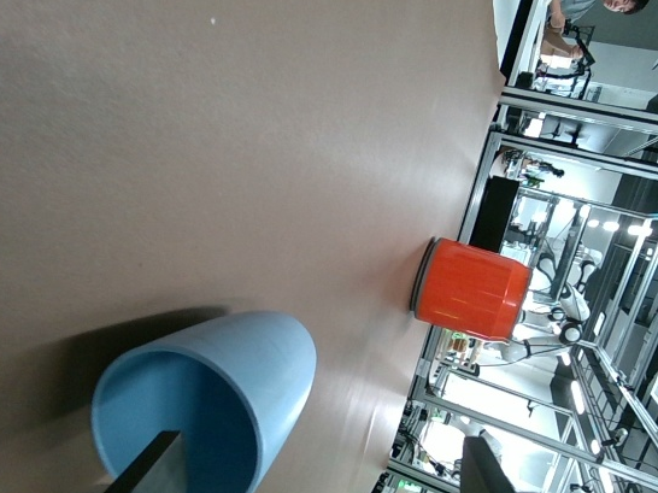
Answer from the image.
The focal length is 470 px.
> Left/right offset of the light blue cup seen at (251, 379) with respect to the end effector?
About 3.2 centimetres to the left.
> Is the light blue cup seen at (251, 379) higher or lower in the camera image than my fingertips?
In the camera image, the light blue cup seen at (251, 379) appears higher than the fingertips.
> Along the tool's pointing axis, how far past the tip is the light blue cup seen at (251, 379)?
Something like 3.0 centimetres.
